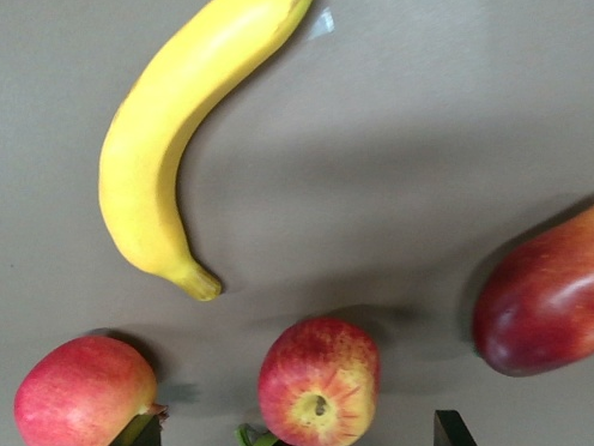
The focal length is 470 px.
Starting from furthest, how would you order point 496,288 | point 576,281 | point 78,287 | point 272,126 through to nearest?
1. point 78,287
2. point 272,126
3. point 496,288
4. point 576,281

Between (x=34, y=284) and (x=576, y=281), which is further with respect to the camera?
(x=34, y=284)

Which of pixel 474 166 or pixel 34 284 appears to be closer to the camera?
pixel 474 166

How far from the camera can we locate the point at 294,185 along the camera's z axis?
0.893 ft

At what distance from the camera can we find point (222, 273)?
0.297 m

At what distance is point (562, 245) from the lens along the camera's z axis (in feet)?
0.727

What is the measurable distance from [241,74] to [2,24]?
0.476 ft

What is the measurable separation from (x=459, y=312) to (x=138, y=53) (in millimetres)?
239

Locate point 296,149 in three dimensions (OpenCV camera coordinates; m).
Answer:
(0.000, -0.041, 0.266)

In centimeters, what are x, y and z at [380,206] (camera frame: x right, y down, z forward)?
(4.8, -0.9, 26.7)

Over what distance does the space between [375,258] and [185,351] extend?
5.78 inches

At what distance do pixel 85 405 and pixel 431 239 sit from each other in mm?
221

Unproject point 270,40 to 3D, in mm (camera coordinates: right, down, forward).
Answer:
(-12, -85, 222)

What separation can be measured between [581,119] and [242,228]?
0.649ft

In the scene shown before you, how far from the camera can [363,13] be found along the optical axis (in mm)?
240

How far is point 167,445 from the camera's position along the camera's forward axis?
0.346 metres

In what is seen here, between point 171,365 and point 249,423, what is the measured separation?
70 millimetres

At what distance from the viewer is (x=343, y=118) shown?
25.7 centimetres

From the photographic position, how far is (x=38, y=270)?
12.50 inches

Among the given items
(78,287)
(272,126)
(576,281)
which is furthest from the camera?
(78,287)

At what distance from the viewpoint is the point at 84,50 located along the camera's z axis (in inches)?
10.62

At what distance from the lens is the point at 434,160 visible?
255mm

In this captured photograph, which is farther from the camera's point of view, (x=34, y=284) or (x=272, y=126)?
(x=34, y=284)
